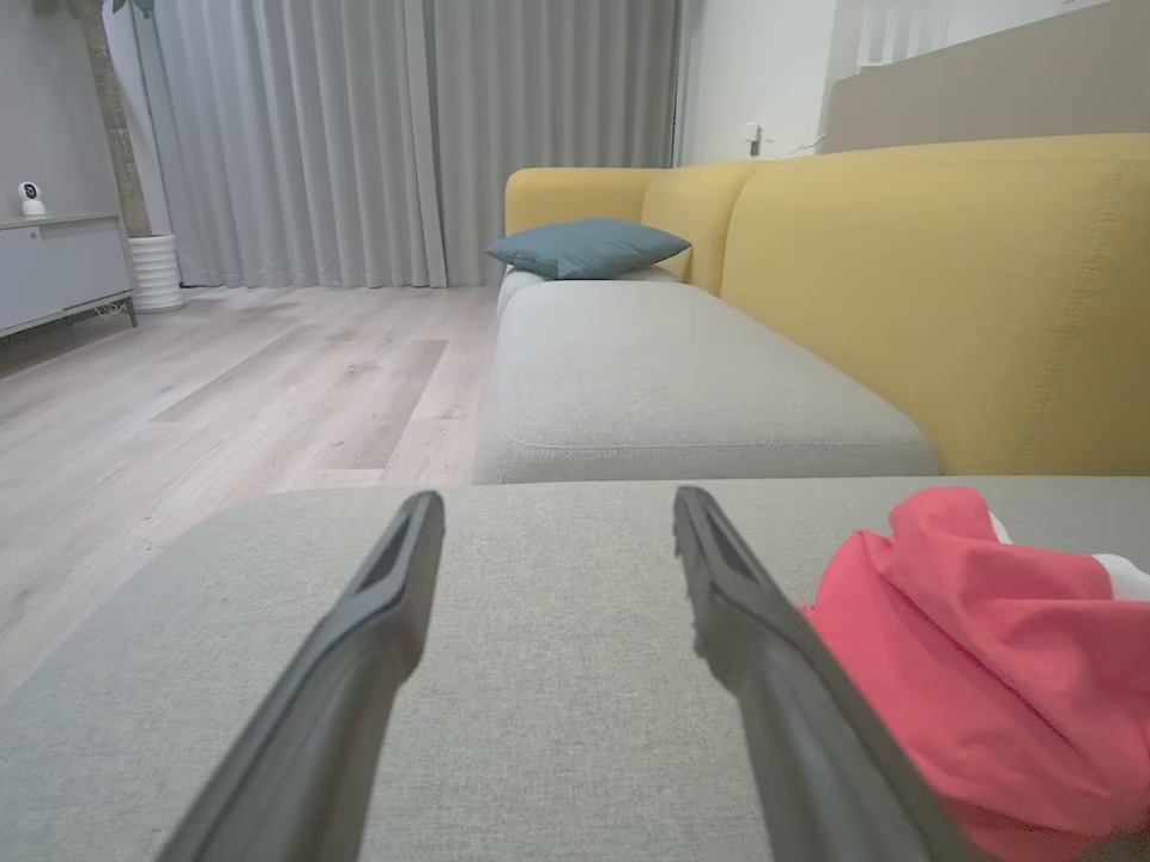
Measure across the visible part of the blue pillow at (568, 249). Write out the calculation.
Real size ≈ 66.0 cm
Edges: (485, 251), (690, 247)
Size in pixels = sqrt((690 - 485)^2 + (251 - 247)^2) = 205 px
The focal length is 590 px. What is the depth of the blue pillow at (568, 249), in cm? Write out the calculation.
Depth = focal length * real size / size in pixels = 590 * 66.0 / 205 = 190.0 cm
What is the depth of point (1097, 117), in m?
0.843
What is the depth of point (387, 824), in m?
0.229
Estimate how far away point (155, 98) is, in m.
3.241
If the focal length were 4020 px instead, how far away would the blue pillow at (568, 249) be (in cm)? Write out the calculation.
Depth = focal length * real size / size in pixels = 4020 * 66.0 / 205 = 1294.2 cm
